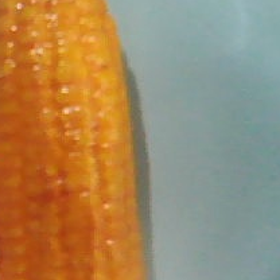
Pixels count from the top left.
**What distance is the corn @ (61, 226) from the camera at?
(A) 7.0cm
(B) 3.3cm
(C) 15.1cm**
(C) 15.1cm

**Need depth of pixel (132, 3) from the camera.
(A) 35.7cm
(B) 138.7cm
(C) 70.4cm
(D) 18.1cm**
(D) 18.1cm

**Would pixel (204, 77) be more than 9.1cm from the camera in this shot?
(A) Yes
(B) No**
(A) Yes

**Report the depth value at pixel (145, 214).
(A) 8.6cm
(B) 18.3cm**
(B) 18.3cm

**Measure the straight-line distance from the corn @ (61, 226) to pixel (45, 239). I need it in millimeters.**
5mm.

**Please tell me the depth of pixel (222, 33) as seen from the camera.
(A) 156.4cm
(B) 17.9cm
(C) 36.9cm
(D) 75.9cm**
(B) 17.9cm

